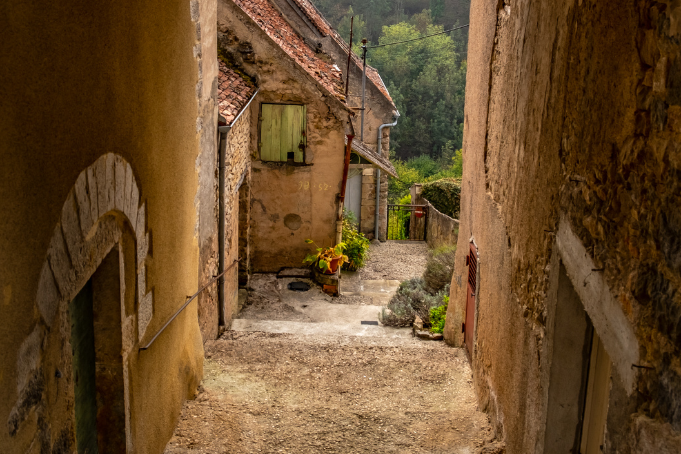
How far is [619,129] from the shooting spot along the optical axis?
2.54m

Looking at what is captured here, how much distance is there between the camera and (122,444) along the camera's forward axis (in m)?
4.07

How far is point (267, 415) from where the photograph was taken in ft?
18.4

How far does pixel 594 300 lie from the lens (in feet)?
9.12

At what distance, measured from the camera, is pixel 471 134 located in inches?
295

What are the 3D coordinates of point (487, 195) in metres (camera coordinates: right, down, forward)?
(1.19, -0.26, 6.18)

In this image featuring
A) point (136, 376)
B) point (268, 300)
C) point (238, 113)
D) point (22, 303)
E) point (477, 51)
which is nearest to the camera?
point (22, 303)

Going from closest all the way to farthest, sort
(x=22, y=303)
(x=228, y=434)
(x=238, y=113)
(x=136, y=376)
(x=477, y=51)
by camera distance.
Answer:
1. (x=22, y=303)
2. (x=136, y=376)
3. (x=228, y=434)
4. (x=477, y=51)
5. (x=238, y=113)

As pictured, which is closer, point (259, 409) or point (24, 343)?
point (24, 343)

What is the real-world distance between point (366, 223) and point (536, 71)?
14867 millimetres

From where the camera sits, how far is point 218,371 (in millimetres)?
6586

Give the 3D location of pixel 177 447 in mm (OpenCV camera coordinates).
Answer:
(-1064, 1431, 4970)

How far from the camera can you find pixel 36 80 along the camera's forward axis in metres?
2.62

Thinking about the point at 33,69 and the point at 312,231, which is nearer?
the point at 33,69

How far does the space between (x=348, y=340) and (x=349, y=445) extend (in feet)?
10.4

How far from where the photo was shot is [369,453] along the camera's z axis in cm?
514

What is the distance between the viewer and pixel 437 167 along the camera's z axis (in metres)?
34.6

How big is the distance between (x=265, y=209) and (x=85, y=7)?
10163 mm

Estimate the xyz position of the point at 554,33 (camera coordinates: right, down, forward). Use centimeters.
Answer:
(104, -94, 369)

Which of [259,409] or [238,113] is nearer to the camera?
[259,409]

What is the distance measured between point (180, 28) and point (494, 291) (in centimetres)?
295

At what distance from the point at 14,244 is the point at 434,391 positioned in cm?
448

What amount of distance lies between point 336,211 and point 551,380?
9.95 m
